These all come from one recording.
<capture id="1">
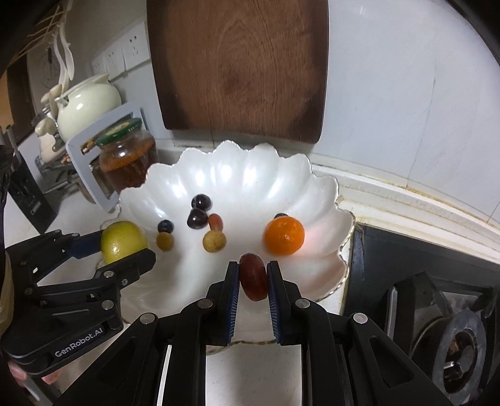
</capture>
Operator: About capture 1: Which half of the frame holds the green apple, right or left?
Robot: left
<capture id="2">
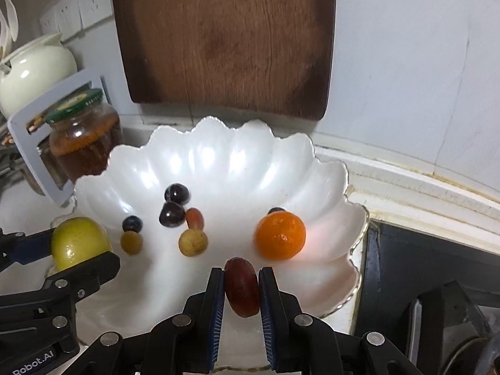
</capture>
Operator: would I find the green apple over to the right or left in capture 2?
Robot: left
